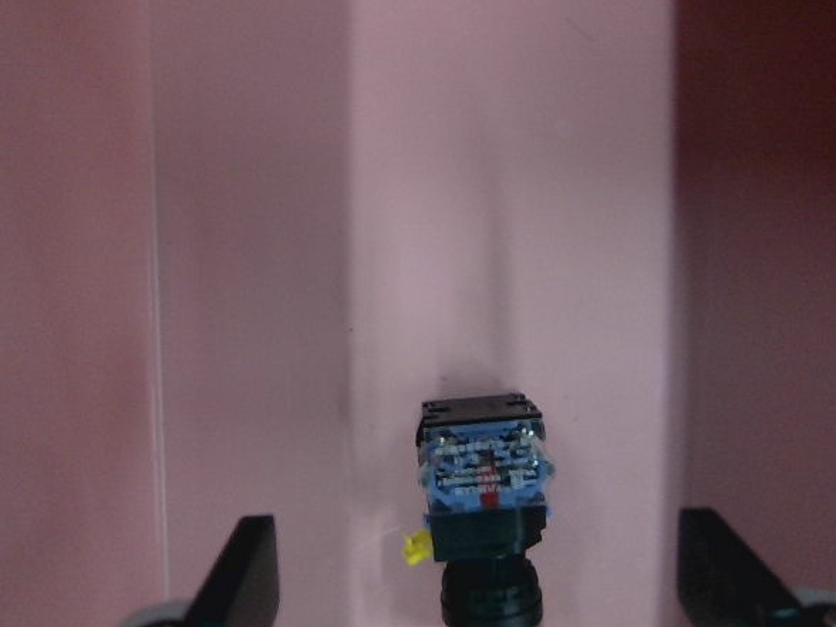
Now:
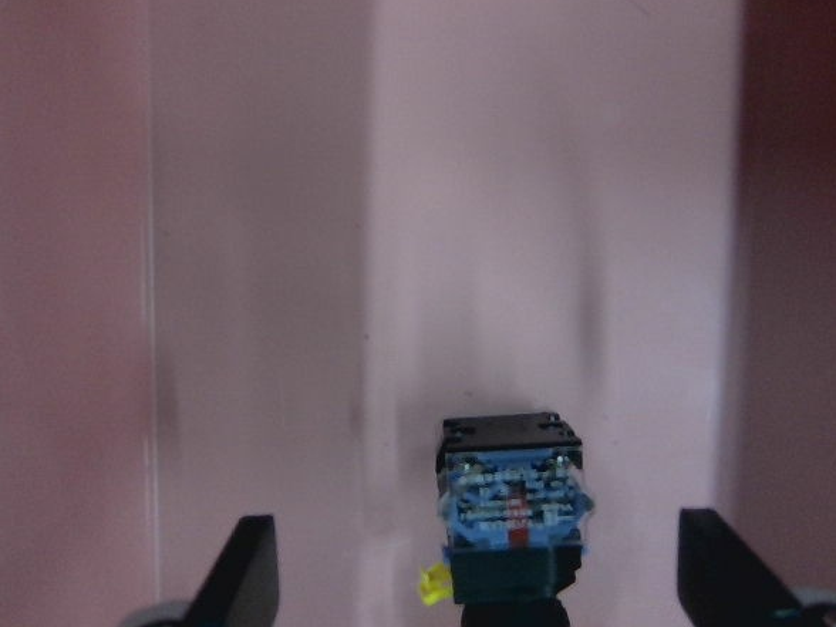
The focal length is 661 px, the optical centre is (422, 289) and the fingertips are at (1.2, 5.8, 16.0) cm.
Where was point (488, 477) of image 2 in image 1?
[461, 448]
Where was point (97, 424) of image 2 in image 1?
[113, 410]
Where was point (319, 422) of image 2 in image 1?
[310, 409]
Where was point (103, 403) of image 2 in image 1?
[118, 391]
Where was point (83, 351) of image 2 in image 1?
[102, 344]
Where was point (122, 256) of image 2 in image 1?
[132, 259]
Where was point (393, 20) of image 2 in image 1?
[368, 43]
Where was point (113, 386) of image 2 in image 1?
[126, 376]
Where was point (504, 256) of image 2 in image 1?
[471, 256]
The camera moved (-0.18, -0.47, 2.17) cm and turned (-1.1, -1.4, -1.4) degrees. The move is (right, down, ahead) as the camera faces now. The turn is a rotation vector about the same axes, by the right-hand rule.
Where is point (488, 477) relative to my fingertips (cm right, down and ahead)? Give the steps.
Same point in image 1: (461, 448)
Lens distortion: small
Without the rotation = (461, 448) rotated by (1.1, 1.4, 1.4) degrees = (473, 436)
Shift in y = 436 - 477 = -41 px
Pixels from centre = 436 - 289 = 147 px
Depth = (focal length * move down - pixels from centre * move ahead) / shift = (661 * (-0.47) - 147 * 2.17) / (-41) = (-310.67 - 318.99) / (-41) = -629.66 / (-41) = 15.4 cm
Right of the camera = (x - centre x) * depth / focal length = (488 - 422) * 15.4 / 661 = 1.5 cm
Down from the camera = (y - centre y) * depth / focal length = (477 - 289) * 15.4 / 661 = 4.4 cm
Offset = (right, down, depth) - fingertips = (1.5, 4.4, 15.4) - (1.2, 5.8, 16.0) = (0.3, -1.4, -0.6) cm
Between the fingers? maybe
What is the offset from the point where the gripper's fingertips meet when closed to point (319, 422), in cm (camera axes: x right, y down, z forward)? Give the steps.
Same point in image 1: (310, 409)
Lens distortion: small
Without the rotation = (310, 409) rotated by (1.1, 1.4, 1.4) degrees = (324, 393)
Shift in y = 393 - 422 = -29 px
Pixels from centre = 393 - 289 = 104 px
Depth = (focal length * move down - pixels from centre * move ahead) / shift = (661 * (-0.47) - 104 * 2.17) / (-29) = (-310.67 - 225.68) / (-29) = -536.35 / (-29) = 18.5 cm
Right of the camera = (x - centre x) * depth / focal length = (319 - 422) * 18.5 / 661 = -2.9 cm
Down from the camera = (y - centre y) * depth / focal length = (422 - 289) * 18.5 / 661 = 3.7 cm
Offset = (right, down, depth) - fingertips = (-2.9, 3.7, 18.5) - (1.2, 5.8, 16.0) = (-4.1, -2.1, 2.5) cm
Between the fingers? no
